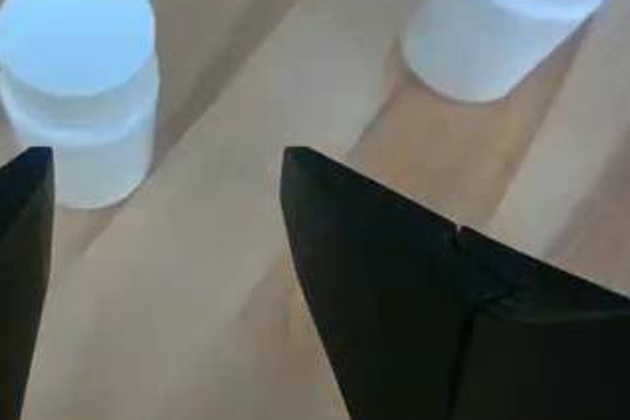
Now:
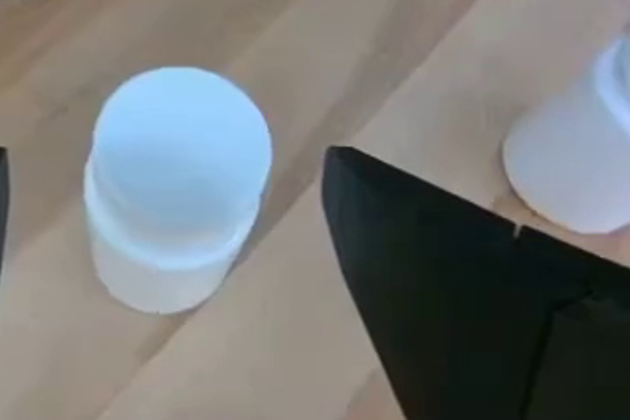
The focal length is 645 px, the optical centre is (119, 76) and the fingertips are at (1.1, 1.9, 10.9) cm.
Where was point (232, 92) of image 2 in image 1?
out of view
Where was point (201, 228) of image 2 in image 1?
[106, 101]
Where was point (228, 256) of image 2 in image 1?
[138, 130]
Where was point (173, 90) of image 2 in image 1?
out of view
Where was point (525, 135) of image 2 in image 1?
[419, 24]
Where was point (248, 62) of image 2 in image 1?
out of view
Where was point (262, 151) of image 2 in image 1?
[149, 30]
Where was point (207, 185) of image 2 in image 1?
[104, 64]
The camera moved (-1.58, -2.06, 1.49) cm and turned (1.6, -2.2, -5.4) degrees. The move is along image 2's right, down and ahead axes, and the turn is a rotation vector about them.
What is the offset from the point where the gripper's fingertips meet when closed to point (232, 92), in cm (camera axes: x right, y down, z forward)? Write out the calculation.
In image 1: out of view, so can't triangulate
Depth by eye ~ 13.3 cm
Right of the camera = (x - centre x) * depth / focal length = (232 - 119) * 13.3 / 645 = 2.3 cm
Down from the camera = (y - centre y) * depth / focal length = (92 - 76) * 13.3 / 645 = 0.3 cm
From the fingertips = (right, down, depth) - fingertips = (2.3, 0.3, 13.3) - (1.1, 1.9, 10.9) = (1.2, -1.6, 2.4) cm
Between the fingers? no
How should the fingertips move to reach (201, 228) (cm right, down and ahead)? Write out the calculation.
In image 1: (106, 101)
Lens distortion: small
With the camera's turn undone = (106, 101) rotated by (-1.6, 2.2, 5.4) degrees = (128, 119)
Parallax in y = 119 - 228 = -109 px
Pixels from centre = 119 - 76 = 43 px
Depth = (focal length * move down - pixels from centre * move ahead) / parallax = (645 * (-2.06) - 43 * 1.49) / (-109) = (-1328.7 - 64.07) / (-109) = -1392.77 / (-109) = 12.8 cm
Right of the camera = (x - centre x) * depth / focal length = (201 - 119) * 12.8 / 645 = 1.6 cm
Down from the camera = (y - centre y) * depth / focal length = (228 - 76) * 12.8 / 645 = 3.0 cm
From the fingertips = (right, down, depth) - fingertips = (1.6, 3.0, 12.8) - (1.1, 1.9, 10.9) = (0.5, 1.1, 1.9) cm
Between the fingers? maybe
